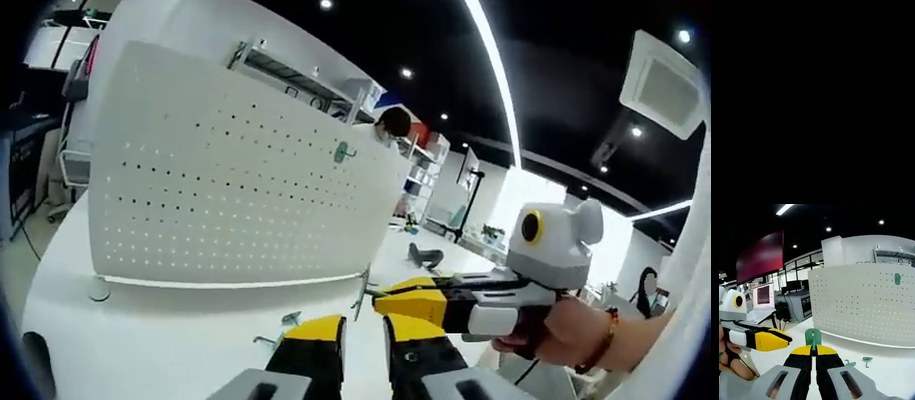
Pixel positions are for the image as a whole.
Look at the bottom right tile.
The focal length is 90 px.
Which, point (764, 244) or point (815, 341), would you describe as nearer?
point (815, 341)

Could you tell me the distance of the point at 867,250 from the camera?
1.974 m

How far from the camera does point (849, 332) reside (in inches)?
15.82

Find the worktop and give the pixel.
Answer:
(894, 371)

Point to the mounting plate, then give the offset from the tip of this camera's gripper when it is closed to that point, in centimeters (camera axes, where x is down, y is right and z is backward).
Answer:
(865, 302), offset (-6.0, 19.9, -19.7)

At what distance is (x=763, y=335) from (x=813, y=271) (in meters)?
0.413

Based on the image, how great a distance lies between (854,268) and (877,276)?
101 millimetres

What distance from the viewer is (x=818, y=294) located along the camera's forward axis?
46.4cm

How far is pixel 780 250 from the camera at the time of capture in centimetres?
49.1

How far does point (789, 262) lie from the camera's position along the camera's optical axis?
4727mm

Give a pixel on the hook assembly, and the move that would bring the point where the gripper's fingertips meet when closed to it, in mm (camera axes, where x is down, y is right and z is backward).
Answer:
(813,337), offset (-5, -13, -1)

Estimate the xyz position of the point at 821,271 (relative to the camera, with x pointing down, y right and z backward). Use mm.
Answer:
(-152, 22, -418)

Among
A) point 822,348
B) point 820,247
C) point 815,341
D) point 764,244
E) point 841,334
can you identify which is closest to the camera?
point 822,348

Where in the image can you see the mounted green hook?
(897, 278)

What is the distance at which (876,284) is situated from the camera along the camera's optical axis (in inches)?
10.93

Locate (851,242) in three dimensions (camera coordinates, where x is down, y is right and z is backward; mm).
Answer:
(-1963, 1136, -2190)

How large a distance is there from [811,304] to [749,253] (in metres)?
0.744

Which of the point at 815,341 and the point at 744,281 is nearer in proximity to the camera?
the point at 815,341

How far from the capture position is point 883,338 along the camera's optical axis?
291 mm

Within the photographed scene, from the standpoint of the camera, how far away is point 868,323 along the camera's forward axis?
1.094 feet

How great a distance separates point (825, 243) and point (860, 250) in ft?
3.847
